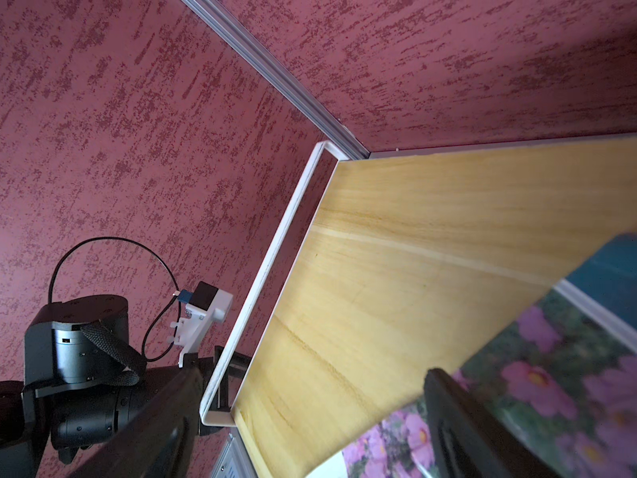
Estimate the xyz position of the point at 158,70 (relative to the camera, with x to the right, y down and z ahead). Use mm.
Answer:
(-297, -291, 478)

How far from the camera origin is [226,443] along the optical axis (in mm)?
706

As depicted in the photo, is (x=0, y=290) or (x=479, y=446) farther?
(x=0, y=290)

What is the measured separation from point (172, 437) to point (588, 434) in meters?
0.115

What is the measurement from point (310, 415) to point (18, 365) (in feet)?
2.000

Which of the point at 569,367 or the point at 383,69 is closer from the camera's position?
the point at 569,367

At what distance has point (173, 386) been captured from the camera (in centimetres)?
8.2

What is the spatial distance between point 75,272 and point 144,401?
35.6 centimetres

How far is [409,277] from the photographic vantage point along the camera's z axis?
133 mm

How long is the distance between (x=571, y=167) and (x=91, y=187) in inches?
24.11

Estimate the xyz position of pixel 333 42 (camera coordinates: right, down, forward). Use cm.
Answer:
(2.4, -31.8, 46.1)

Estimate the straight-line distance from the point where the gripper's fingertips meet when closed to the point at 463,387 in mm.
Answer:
54

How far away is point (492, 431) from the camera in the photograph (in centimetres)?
7.2

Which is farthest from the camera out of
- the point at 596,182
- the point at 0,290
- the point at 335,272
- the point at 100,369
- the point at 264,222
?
the point at 264,222

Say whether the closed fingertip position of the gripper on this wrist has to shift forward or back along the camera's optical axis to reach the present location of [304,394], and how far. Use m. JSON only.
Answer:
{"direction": "forward", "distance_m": 0.057}

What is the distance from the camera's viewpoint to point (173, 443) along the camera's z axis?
8.3cm

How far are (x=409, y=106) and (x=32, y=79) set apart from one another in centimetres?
63.5

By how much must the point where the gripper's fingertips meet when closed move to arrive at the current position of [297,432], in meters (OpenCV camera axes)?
(-0.008, 0.048, 0.050)

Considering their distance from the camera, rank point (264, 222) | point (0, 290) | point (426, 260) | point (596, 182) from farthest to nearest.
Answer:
1. point (264, 222)
2. point (0, 290)
3. point (426, 260)
4. point (596, 182)

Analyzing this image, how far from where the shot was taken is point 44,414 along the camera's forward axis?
0.737ft

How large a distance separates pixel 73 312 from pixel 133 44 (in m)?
0.452

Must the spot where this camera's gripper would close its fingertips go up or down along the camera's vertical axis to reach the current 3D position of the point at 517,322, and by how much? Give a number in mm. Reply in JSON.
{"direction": "up", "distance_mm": 23}

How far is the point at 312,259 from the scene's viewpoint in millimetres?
196

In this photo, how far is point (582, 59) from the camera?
32.2 centimetres

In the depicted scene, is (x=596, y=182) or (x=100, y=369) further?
(x=100, y=369)

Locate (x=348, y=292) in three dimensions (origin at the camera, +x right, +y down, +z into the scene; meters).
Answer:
(0.017, 0.029, 0.158)

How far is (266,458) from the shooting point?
0.507 ft
